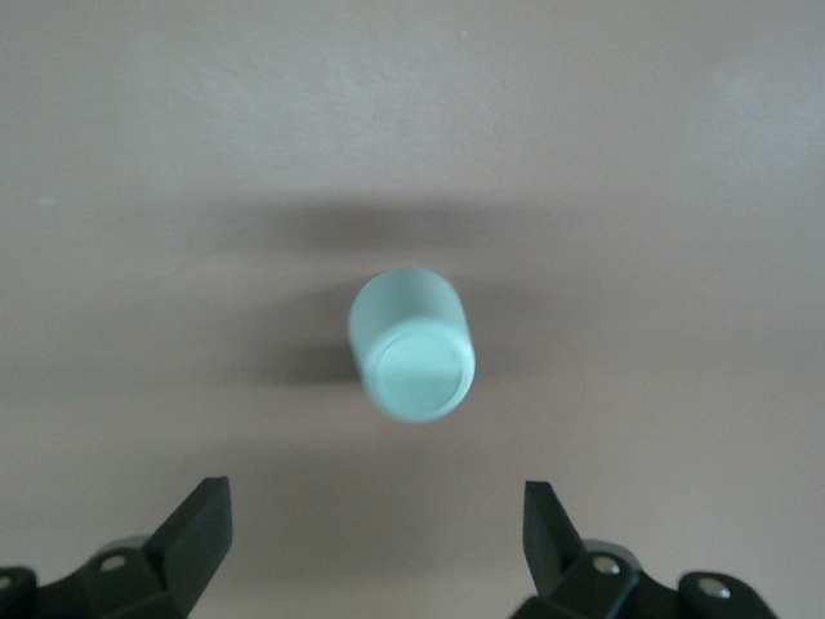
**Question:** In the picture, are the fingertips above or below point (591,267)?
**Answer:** In the picture, the fingertips are below point (591,267).

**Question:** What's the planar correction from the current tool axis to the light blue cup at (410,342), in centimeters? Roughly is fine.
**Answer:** Move 1 centimeter to the right and 4 centimeters up.

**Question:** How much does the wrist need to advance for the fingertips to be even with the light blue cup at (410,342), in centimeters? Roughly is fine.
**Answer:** 8 centimeters in the pointing direction.

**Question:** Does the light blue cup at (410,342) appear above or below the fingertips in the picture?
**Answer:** In the picture, the light blue cup at (410,342) is above the fingertips.

